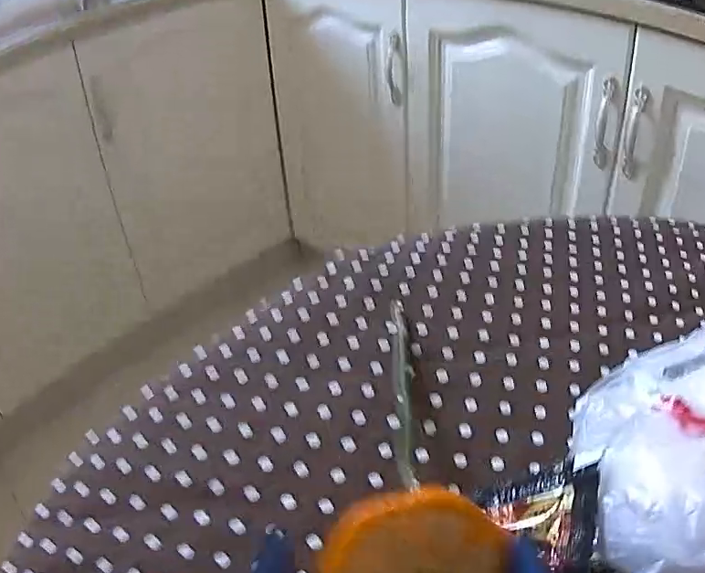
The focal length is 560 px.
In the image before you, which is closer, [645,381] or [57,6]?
[645,381]

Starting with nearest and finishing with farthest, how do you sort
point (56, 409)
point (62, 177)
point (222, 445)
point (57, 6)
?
point (222, 445)
point (62, 177)
point (56, 409)
point (57, 6)

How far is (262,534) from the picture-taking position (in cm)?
14.8

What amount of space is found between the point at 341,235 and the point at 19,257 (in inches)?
28.76

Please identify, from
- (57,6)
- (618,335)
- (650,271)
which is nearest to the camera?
(618,335)

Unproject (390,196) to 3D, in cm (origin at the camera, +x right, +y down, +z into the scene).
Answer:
(7.6, -18.8, 116.1)

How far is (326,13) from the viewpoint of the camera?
1035 millimetres

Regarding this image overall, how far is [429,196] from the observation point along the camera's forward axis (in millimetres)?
1079

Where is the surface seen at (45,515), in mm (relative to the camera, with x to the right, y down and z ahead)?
(-105, 71, 158)

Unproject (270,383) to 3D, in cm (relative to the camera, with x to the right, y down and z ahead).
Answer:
(-2.9, 3.4, 19.8)

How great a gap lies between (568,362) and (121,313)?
117.4 cm

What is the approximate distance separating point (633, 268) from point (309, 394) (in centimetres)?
16.0

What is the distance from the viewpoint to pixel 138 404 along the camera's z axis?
0.647 feet

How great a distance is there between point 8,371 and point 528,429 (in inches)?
45.86

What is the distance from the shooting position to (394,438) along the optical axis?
17.3cm

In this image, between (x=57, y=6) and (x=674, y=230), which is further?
(x=57, y=6)

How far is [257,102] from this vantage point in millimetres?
1257

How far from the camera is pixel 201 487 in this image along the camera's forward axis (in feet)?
0.54

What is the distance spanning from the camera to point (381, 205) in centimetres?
119.4

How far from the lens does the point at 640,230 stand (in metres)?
0.27

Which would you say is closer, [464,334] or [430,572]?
[430,572]

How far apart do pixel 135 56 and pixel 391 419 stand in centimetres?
105.8

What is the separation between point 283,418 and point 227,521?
1.66 inches
